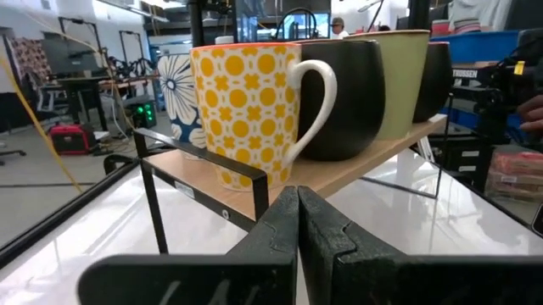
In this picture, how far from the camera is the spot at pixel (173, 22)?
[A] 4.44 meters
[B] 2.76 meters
[A]
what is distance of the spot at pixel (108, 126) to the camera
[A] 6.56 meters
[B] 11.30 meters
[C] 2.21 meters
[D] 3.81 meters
[D]
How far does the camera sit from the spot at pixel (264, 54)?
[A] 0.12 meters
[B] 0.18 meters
[B]
